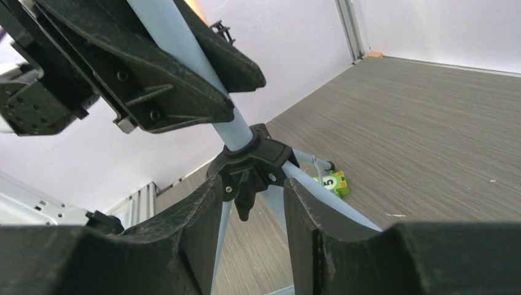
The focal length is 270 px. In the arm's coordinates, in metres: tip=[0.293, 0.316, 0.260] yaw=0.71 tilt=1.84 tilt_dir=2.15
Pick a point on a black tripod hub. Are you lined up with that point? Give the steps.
Black tripod hub: at (249, 157)
Going straight down, the gripper lands at: (251, 182)
Offset right in the image ~ 0.001 m
Offset up in the image ~ 0.018 m
Image right, in the arm's axes = (cos(yaw), sin(yaw)) = (cos(0.71), sin(0.71)) = (0.758, 0.652)
Image up, in the arm's axes = (-sin(yaw), cos(yaw)) = (-0.652, 0.758)
Move = offset right * image right + offset up * image up = 0.001 * (0.758, 0.652) + 0.018 * (-0.652, 0.758) = (-0.011, 0.014) m
Target = tip + move = (0.293, 0.316) + (-0.011, 0.014) = (0.282, 0.330) m
Distance to move = sqrt((-0.011)**2 + 0.014**2) = 0.018 m
Lined up (within 0.02 m)? 0.018 < 0.02, so yes
